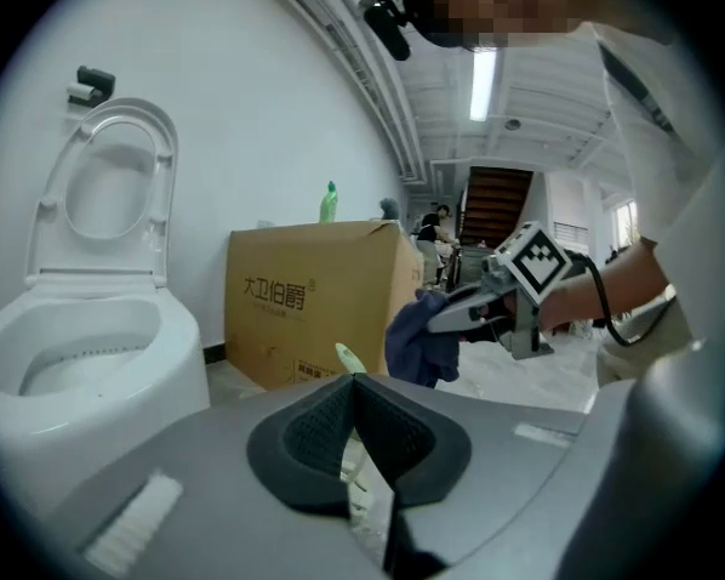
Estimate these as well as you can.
### Distance of the spot at pixel [350, 159] relative to the spot at pixel [364, 384], in centimeters? Leave out the unit.
197.9

### Distance of the spot at pixel [480, 228] relative to the spot at pixel [295, 121], in centimeters? Leave out the unit.
426.5

### Distance of the spot at pixel [469, 360] relative to the spot at pixel [285, 297], in centimeters? Leave out the unit.
127.2

### Given the spot at pixel [364, 384] and the spot at pixel [480, 228], return the one farther from the camera.
spot at pixel [480, 228]

### Say how much deeper the spot at pixel [350, 159] sits than the spot at pixel [370, 365]. I need it in centimeters. Leave out the unit.
108.8

### whats closer to the camera the spot at pixel [469, 360] or the spot at pixel [285, 297]
spot at pixel [285, 297]

### How far does the spot at pixel [295, 121] lie from the point of view of this shot, in centimeters? Leave out the unit.
88.3

